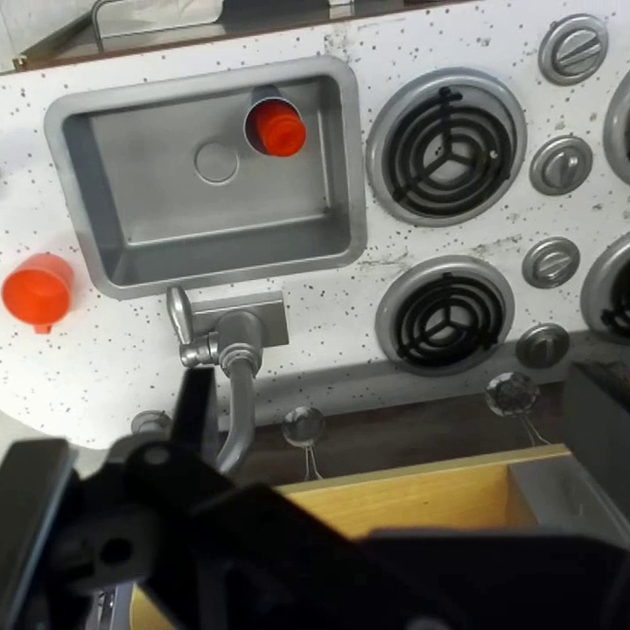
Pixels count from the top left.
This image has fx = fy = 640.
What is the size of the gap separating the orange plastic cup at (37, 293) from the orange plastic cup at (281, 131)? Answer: 19.8 centimetres
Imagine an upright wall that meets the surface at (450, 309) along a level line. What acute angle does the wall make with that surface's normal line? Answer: 1 degree
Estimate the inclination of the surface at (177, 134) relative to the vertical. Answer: 87 degrees
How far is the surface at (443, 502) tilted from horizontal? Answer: 11 degrees
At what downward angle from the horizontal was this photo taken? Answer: 59 degrees
